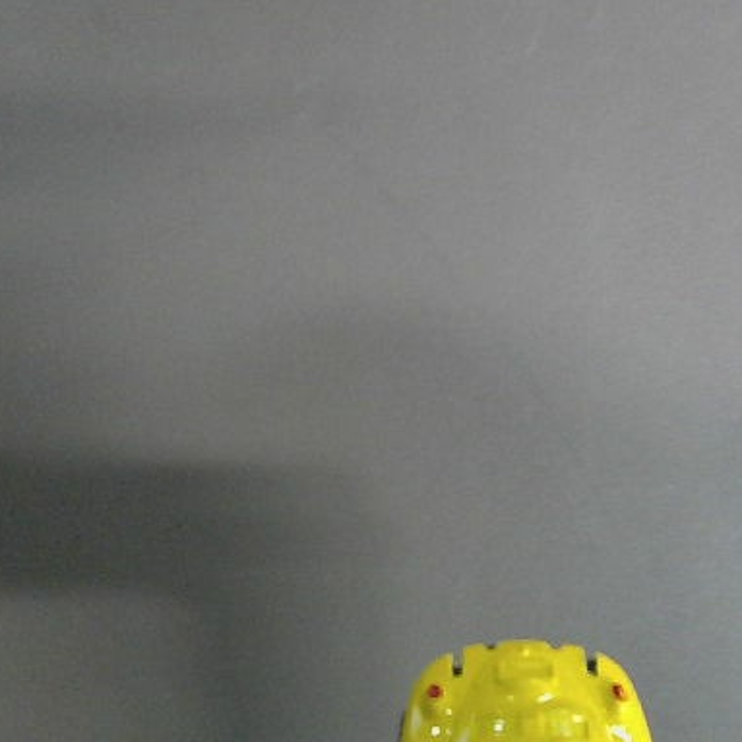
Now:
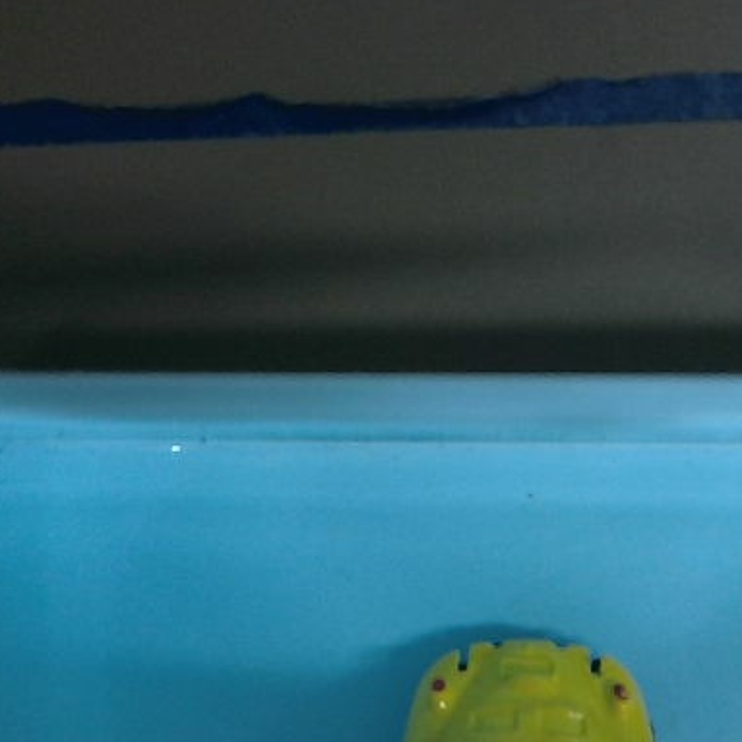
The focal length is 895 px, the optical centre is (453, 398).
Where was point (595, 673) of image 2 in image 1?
moved
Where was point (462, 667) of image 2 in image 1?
moved
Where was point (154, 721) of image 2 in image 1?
out of view
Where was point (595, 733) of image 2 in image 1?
moved
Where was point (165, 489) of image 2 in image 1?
out of view
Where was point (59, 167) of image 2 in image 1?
out of view
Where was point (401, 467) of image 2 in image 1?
out of view
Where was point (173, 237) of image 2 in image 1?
out of view
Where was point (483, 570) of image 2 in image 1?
out of view
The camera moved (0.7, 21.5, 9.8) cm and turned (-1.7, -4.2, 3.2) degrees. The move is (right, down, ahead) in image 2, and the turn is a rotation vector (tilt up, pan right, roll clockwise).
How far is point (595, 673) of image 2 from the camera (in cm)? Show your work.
Same point in image 1: it moved, so can't triangulate
Depth ~ 16.5 cm
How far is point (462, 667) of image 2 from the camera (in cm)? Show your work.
Same point in image 1: it moved, so can't triangulate
Depth ~ 16.8 cm
